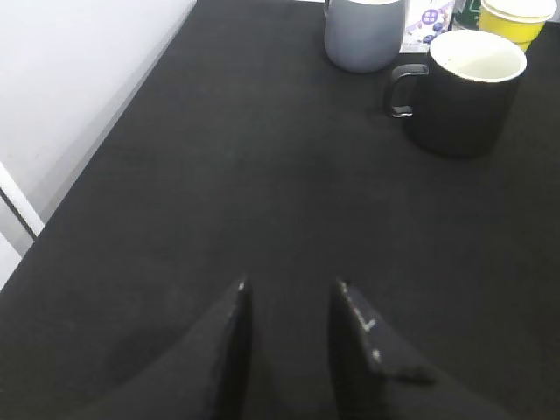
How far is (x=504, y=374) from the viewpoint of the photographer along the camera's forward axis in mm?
274

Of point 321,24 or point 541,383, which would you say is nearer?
point 541,383

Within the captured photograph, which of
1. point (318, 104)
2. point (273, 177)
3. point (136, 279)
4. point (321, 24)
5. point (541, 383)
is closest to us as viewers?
point (541, 383)

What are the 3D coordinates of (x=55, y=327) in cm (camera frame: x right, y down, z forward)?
(-15.3, 9.0, 29.6)

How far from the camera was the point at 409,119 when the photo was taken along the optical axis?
0.438 metres

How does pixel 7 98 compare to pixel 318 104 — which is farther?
pixel 318 104

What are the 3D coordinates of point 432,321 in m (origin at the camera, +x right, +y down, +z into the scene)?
(0.104, 0.086, 0.297)

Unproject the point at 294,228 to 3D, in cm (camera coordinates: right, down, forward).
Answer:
(1.2, 2.7, 35.0)

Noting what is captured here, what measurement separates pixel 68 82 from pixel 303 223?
265 millimetres

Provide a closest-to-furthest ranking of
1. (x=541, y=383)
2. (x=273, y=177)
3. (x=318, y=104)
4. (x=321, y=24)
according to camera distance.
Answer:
(x=541, y=383)
(x=273, y=177)
(x=318, y=104)
(x=321, y=24)

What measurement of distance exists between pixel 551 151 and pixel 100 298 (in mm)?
413

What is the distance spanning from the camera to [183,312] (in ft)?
0.990

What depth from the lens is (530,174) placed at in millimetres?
390

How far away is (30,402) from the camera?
10.41 inches

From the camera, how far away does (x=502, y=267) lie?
325 millimetres

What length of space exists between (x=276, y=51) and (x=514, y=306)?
1.254 ft

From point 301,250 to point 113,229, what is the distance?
0.153 metres

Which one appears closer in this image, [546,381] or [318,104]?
[546,381]

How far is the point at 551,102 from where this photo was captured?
0.460m

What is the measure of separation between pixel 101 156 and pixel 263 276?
0.204 meters

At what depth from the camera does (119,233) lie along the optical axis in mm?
348

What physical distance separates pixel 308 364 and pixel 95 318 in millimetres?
149

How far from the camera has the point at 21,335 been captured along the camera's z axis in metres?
0.292
